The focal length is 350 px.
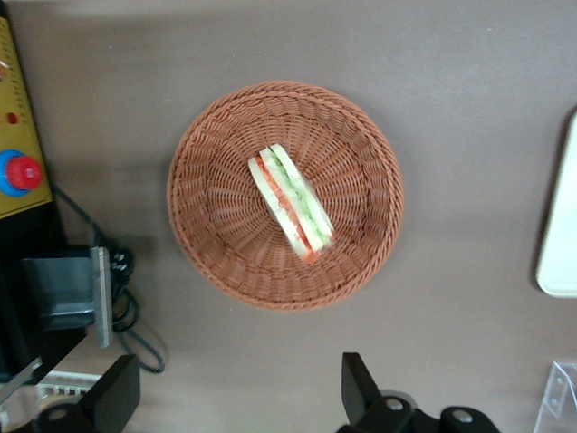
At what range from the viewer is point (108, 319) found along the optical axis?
0.489m

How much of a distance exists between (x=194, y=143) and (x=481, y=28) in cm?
36.5

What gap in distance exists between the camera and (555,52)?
0.410 meters

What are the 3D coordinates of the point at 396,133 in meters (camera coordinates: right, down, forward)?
(0.139, -0.106, 0.451)

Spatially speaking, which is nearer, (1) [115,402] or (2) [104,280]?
(1) [115,402]

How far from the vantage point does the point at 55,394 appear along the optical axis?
0.616 m

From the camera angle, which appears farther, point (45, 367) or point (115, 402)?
point (45, 367)

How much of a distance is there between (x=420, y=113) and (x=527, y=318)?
0.343 meters

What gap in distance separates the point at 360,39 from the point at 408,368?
1.592 feet

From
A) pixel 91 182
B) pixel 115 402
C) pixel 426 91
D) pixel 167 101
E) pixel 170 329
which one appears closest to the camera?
pixel 115 402

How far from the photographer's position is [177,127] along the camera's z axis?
18.66 inches

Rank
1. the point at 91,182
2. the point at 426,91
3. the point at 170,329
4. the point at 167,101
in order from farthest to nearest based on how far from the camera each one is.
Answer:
the point at 170,329 > the point at 91,182 > the point at 167,101 > the point at 426,91

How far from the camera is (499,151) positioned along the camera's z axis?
447mm

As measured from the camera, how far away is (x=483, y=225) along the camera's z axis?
0.476m

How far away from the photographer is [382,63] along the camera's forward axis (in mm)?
429

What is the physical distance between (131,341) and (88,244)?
0.591 feet

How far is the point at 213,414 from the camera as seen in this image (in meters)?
0.617

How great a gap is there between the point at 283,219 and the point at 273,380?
33.4 cm

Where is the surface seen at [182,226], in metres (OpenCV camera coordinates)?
(-0.139, 0.013, 0.461)

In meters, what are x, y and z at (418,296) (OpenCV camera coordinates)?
(0.192, 0.119, 0.516)

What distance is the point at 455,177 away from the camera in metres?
0.461

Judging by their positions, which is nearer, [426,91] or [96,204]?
[426,91]

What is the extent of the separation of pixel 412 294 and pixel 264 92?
35.1 cm
